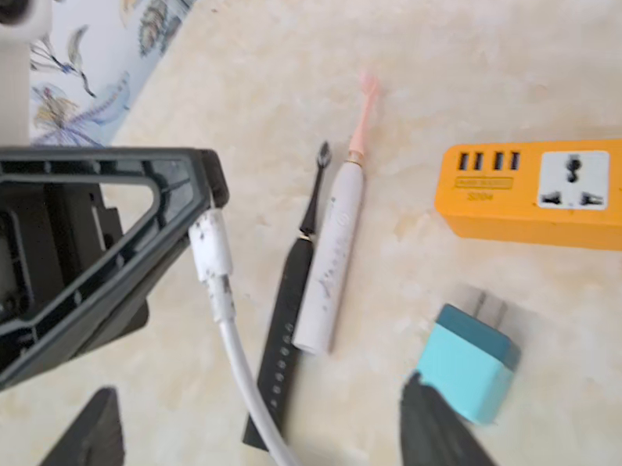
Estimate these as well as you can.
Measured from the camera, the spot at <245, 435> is 36.7 centimetres away.
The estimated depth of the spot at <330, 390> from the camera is 37.2 centimetres.
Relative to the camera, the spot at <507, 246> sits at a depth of 34.3 centimetres.
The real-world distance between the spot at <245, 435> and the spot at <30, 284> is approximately 25.0 centimetres.
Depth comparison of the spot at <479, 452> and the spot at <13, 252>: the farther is the spot at <13, 252>.
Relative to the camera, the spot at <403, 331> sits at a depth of 35.9 centimetres.
